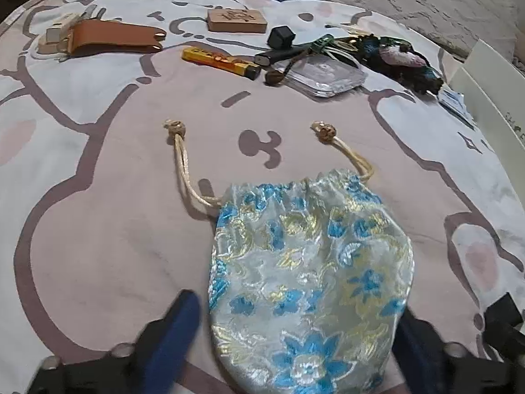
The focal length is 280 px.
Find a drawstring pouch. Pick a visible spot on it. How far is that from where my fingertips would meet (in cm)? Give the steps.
Where the fingertips would meet: pixel (286, 293), depth ~ 13.1 cm
Drawstring pouch: pixel (313, 266), depth ~ 10.7 cm
Forward = object depth - fingertip depth = 10.7 - 13.1 = -2.4 cm
Right of the fingertips ~ 1.1 cm
Down from the fingertips ~ -1.7 cm
Distance = sqrt(forward**2 + right**2 + down**2) = sqrt((-2.4)**2 + 1.1**2 + (-1.7)**2) = 3.1 cm
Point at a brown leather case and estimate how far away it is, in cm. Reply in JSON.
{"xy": [92, 36], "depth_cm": 17.5}
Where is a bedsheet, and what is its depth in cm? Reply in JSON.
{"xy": [64, 232], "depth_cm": 10.4}
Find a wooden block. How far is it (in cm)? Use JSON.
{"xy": [220, 20], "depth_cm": 26.8}
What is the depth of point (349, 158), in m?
0.186
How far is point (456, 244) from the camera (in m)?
0.171
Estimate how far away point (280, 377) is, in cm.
8.5
